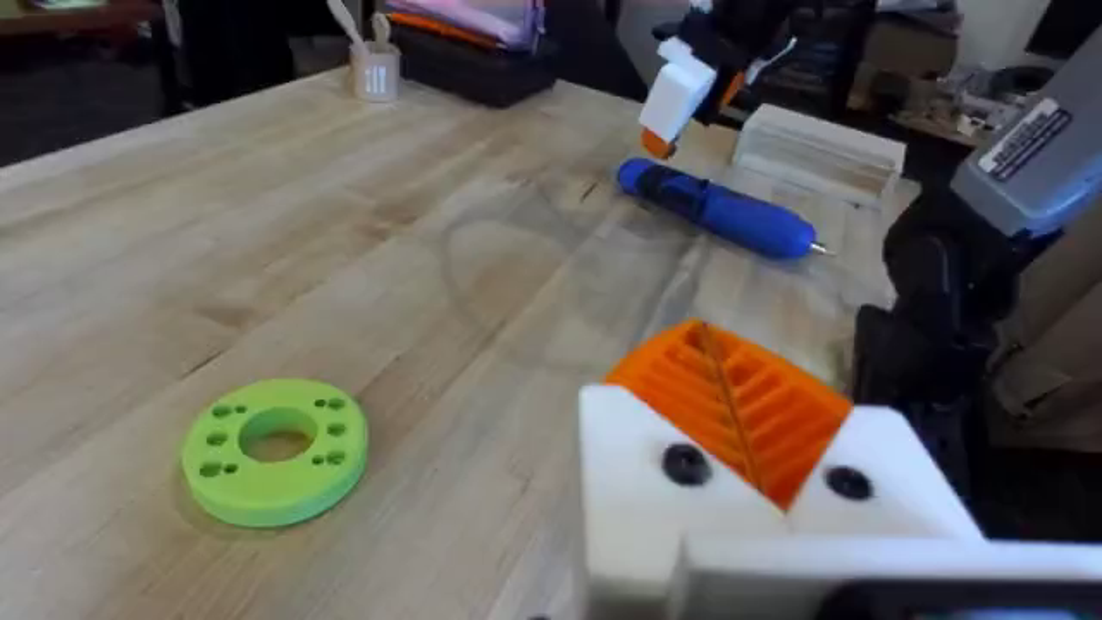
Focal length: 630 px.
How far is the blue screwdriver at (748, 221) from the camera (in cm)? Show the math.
Actual size ≈ 22.4 cm
Edge pixels: (620, 168), (828, 254)
Size in the image = sqrt((828 - 620)^2 + (254 - 168)^2) = 225 px
Distance from the camera = focal length * actual size / size in the image = 630 * 22.4 / 225 = 62.7 cm
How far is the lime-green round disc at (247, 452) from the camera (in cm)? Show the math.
Actual size ≈ 8.5 cm
Edge pixels: (183, 452), (365, 452)
Size in the image = 365 - 183 = 182 px
Distance from the camera = focal length * actual size / size in the image = 630 * 8.5 / 182 = 29.4 cm
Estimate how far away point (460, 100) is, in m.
0.801
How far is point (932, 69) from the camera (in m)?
1.688
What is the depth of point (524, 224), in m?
0.573
